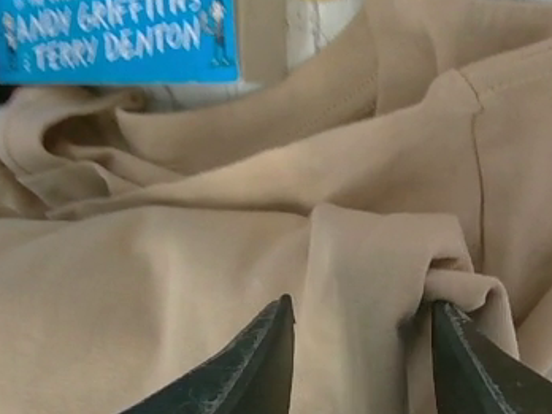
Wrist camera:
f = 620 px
the tan-beige soft cloth t-shirt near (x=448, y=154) horizontal offset from tool tip: 1.0 inches right
